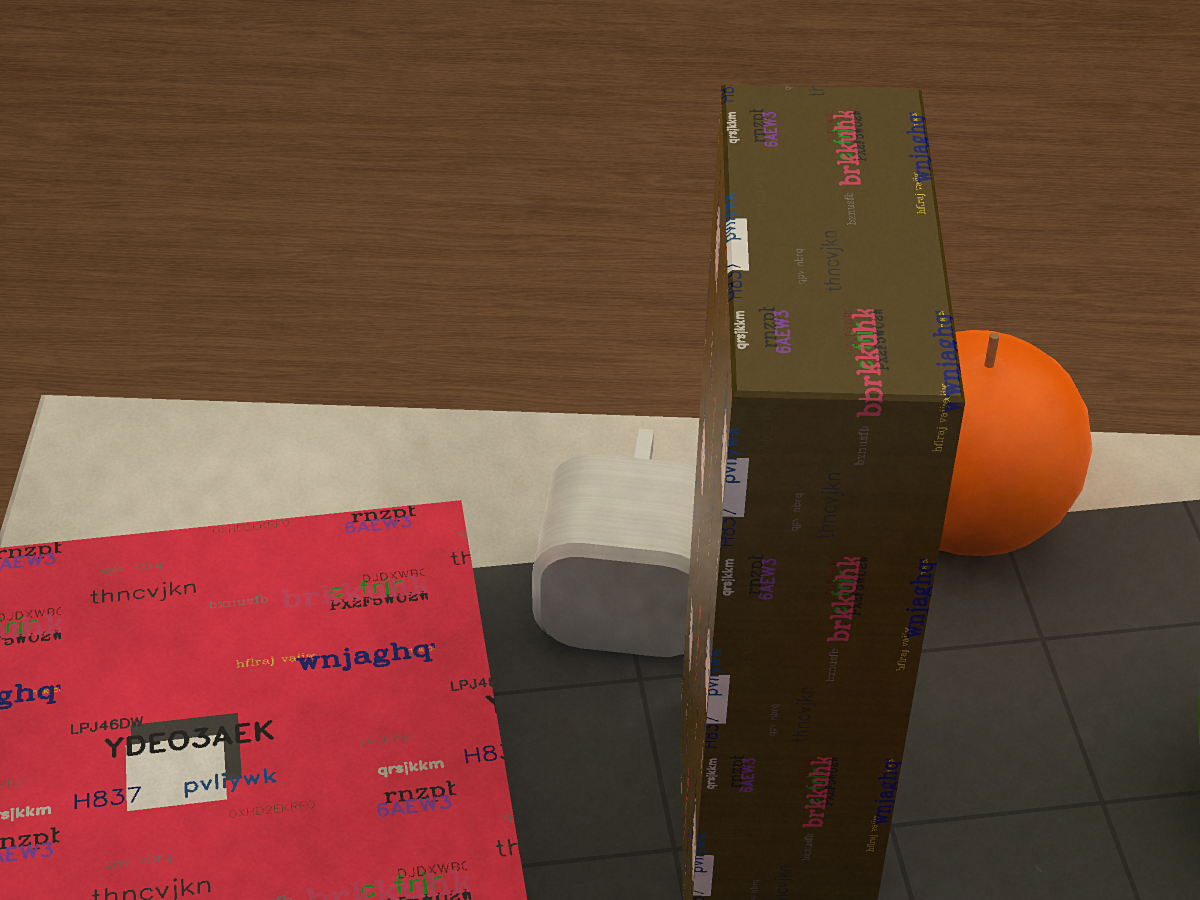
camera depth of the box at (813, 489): 404 mm.
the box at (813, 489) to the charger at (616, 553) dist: 172 mm.
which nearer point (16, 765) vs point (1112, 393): Point (16, 765).
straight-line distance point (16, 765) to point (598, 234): 1579 mm.
